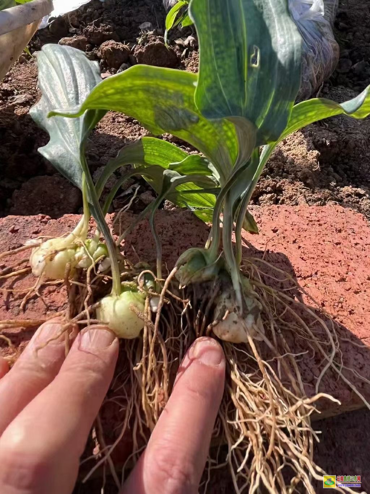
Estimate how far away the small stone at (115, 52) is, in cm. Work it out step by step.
Edges: (97, 53), (130, 53)
True size ≈ 3.5 cm
Apparent size = 130 - 97 = 33 px
Focal length ≈ 340 px
Depth = focal length * true size / apparent size = 340 * 3.5 / 33 = 36.1 cm
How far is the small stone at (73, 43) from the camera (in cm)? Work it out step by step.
Edges: (59, 40), (86, 48)
True size ≈ 3.1 cm
Apparent size = sqrt((86 - 59)^2 + (48 - 40)^2) = 28 px
Depth = focal length * true size / apparent size = 340 * 3.1 / 28 = 37.6 cm
